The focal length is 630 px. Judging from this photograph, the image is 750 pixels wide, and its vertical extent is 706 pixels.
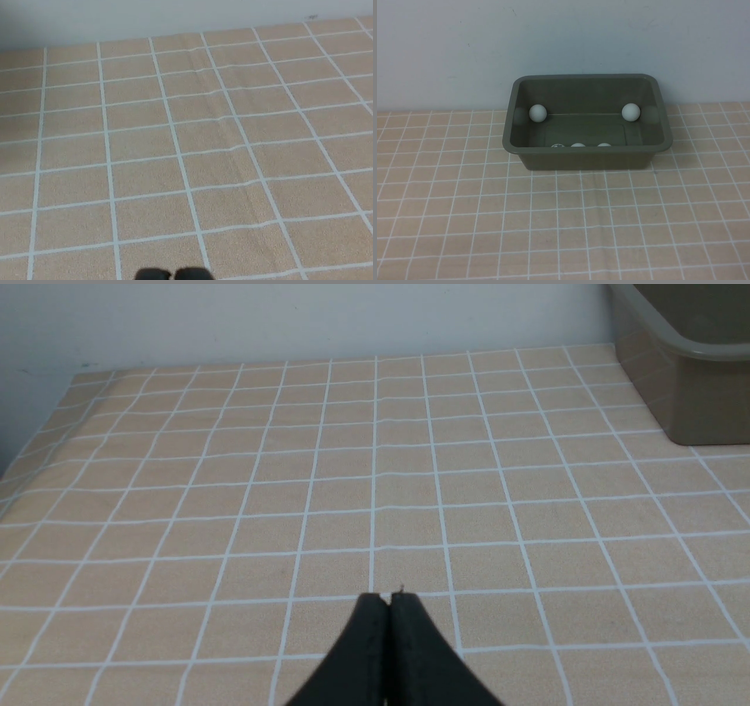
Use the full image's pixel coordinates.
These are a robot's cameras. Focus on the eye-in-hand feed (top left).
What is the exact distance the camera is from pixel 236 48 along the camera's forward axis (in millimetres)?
556

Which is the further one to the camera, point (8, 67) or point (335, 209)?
point (8, 67)

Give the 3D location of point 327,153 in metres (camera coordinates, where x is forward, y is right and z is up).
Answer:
(0.420, 0.092, -0.009)

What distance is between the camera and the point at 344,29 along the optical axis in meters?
0.577

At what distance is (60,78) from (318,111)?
8.30 inches

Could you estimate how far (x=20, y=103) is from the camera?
1.603ft

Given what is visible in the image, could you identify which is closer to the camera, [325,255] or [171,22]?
[325,255]

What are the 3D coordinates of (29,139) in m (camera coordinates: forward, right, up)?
(0.445, -0.112, 0.001)

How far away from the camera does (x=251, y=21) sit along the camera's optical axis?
0.593 meters

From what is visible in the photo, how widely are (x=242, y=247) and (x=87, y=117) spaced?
17.7 cm

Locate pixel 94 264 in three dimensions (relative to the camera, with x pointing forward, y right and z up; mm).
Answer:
(339, -50, -68)

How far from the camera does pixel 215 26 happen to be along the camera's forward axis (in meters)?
0.590

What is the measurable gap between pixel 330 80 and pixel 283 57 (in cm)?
5.3

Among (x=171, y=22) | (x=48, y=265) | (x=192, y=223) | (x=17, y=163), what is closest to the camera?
(x=48, y=265)

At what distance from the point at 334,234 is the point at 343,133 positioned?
103mm

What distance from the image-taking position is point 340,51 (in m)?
0.543

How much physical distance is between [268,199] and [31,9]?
299 millimetres

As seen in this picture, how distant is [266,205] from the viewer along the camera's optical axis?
37.7 cm

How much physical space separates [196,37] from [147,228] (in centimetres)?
26.0

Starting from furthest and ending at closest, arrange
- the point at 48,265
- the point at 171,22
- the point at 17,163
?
the point at 171,22 → the point at 17,163 → the point at 48,265

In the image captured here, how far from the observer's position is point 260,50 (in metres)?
0.551

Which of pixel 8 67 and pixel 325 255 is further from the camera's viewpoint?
pixel 8 67

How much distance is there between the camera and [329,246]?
346 millimetres
